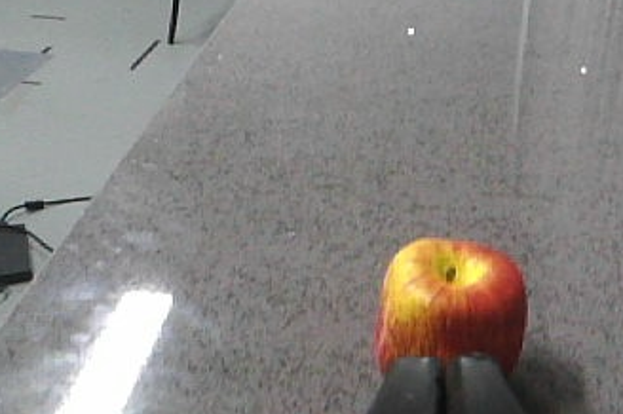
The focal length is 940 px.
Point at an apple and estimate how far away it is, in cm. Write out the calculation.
Location: (453, 301)
Opposite edges: (381, 305), (527, 307)
Size in pixels = √((527 − 381)² + (307 − 305)²) = 146 px
Actual size ≈ 6.4 cm
Depth = focal length × actual size / size in pixels = 940 × 6.4 / 146 = 41.2 cm
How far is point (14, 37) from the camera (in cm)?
320.1
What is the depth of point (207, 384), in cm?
44.1
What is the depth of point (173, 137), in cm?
67.5
